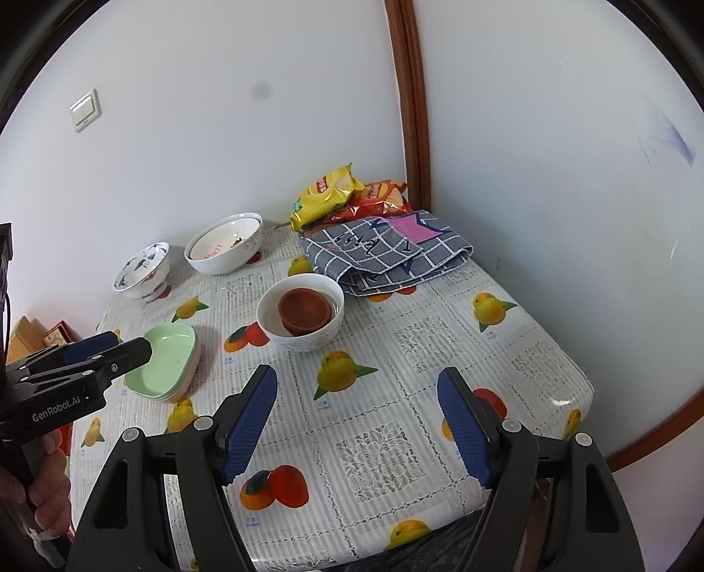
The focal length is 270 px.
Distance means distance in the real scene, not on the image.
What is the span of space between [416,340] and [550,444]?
11.69 inches

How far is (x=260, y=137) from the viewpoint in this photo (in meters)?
0.53

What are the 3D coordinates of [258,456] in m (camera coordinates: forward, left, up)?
(0.265, 0.117, -0.184)

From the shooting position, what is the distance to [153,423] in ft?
0.96

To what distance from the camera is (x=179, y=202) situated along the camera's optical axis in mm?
539

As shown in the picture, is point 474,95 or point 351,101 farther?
point 351,101

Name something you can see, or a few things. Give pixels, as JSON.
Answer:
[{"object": "domestic light switch", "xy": [86, 110]}]

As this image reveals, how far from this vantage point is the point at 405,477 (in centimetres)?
23.7

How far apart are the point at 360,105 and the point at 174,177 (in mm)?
494

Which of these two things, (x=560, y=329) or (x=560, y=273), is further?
(x=560, y=329)

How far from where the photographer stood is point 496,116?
382 mm

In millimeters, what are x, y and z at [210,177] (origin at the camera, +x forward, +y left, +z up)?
(539, 356, 297)

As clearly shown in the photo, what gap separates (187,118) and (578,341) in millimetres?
953

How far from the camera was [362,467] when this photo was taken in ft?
0.82

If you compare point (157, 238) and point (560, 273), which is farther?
point (157, 238)

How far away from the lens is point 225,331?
1.358 feet

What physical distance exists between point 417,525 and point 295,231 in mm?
613

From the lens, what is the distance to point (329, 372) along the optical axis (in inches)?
13.51
